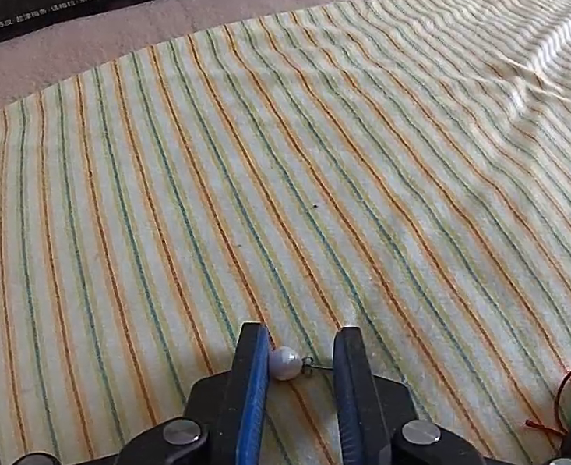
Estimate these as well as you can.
Point to the striped towel. (216,162)
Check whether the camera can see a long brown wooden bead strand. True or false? false
7 inches — is the white pearl earring seen at (283,363) closer than that to the camera? True or false? true
